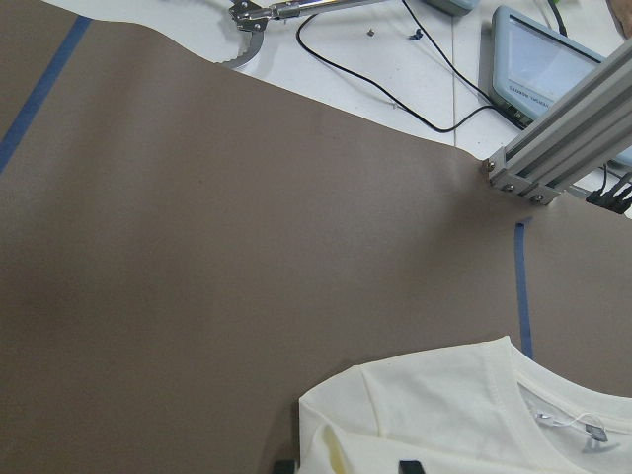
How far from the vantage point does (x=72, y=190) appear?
294mm

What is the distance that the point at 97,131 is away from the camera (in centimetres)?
31.8

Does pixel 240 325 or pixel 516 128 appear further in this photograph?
pixel 516 128

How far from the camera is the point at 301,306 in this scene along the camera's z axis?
12.34 inches

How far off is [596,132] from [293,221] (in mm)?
245

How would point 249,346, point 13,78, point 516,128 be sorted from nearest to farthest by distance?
point 249,346 → point 13,78 → point 516,128

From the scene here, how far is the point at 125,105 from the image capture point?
13.18 inches

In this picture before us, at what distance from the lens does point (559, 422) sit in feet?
1.13

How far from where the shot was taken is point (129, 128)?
0.33 metres

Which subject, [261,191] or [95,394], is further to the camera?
[261,191]

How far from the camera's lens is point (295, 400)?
0.934 feet

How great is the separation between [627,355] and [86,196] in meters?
0.45

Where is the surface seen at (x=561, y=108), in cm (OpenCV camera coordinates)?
(19.4, -10.4, 36.3)

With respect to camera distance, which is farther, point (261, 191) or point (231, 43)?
point (231, 43)

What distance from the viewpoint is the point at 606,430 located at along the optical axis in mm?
356

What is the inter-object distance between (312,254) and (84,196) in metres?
0.16

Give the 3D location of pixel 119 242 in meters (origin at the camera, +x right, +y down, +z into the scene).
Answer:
(-0.124, 0.002, 0.290)

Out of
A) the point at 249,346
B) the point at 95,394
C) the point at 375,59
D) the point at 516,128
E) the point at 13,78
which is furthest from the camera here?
the point at 516,128

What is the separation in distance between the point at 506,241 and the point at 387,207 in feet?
0.38

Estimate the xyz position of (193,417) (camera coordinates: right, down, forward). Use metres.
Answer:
(-0.070, 0.101, 0.261)

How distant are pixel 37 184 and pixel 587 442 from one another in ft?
1.40

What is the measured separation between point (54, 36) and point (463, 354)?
38.5cm

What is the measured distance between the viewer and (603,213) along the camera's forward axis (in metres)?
0.47
